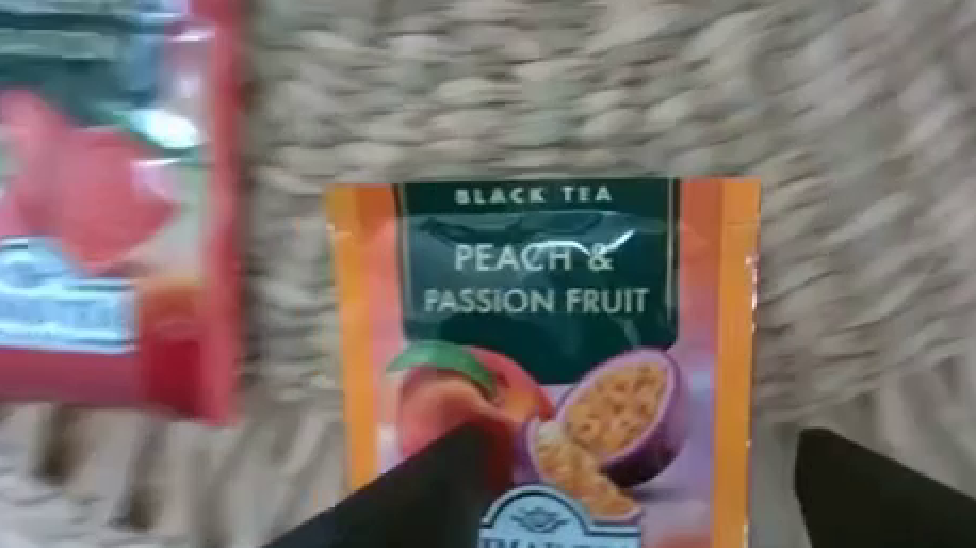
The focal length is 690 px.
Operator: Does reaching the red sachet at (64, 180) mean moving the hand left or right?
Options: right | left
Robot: left
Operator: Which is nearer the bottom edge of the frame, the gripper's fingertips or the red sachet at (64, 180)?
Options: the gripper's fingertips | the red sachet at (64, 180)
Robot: the gripper's fingertips
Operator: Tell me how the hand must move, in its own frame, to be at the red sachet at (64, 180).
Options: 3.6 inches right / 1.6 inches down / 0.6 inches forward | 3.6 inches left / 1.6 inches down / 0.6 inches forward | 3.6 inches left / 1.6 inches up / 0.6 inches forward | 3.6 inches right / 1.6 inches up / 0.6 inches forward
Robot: 3.6 inches left / 1.6 inches up / 0.6 inches forward
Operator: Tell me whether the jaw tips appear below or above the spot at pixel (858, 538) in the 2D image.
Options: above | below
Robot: above
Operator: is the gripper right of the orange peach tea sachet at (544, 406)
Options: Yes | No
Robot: Yes
